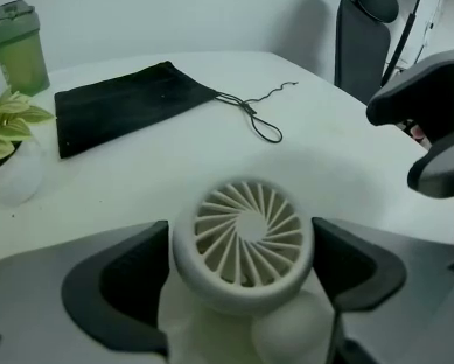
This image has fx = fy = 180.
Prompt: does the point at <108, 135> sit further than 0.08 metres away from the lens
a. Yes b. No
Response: a

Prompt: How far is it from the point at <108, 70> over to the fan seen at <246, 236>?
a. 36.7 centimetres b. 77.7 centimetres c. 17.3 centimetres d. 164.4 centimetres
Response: a

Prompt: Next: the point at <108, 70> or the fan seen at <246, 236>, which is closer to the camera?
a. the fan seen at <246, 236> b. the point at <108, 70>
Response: a

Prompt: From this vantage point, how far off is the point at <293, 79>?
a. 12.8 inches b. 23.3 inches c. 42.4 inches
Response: a

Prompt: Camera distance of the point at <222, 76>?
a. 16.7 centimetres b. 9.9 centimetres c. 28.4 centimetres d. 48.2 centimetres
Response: c

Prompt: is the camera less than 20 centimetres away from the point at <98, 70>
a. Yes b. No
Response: b

